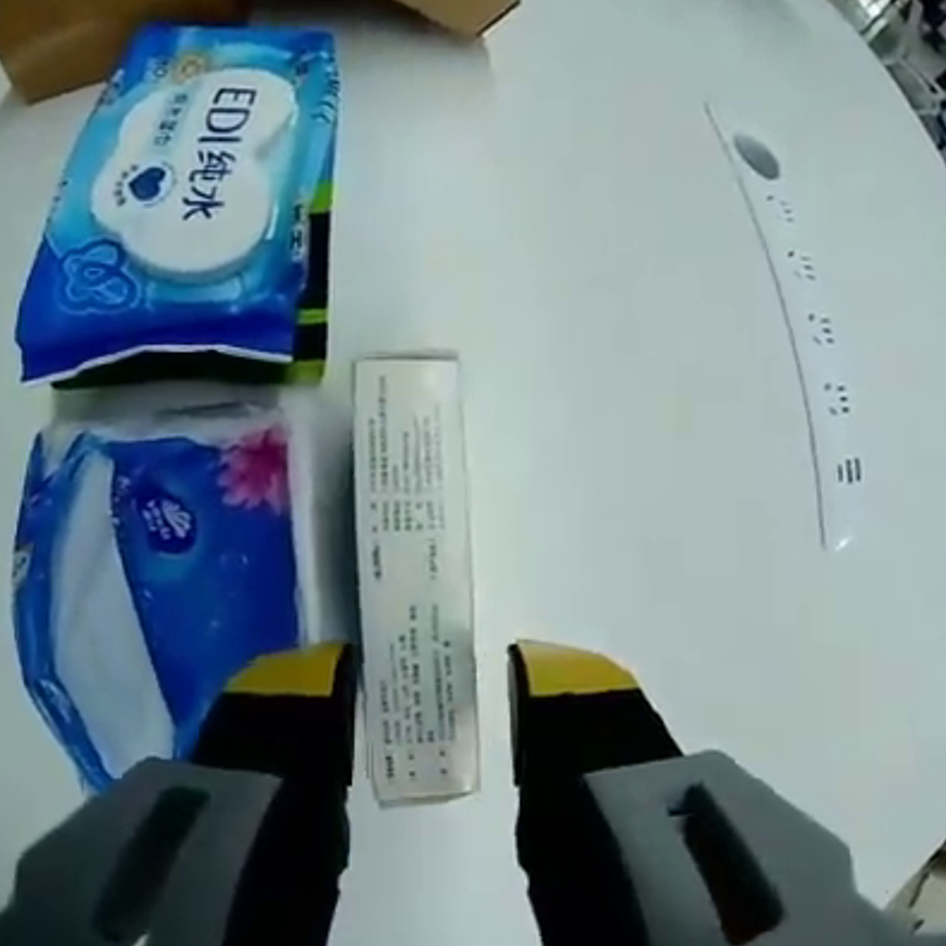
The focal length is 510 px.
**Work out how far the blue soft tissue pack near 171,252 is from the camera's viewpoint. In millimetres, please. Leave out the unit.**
145

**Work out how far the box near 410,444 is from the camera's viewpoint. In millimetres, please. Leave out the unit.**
123

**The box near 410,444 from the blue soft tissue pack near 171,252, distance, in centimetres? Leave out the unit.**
10.5

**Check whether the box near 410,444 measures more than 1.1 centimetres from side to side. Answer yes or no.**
Yes.

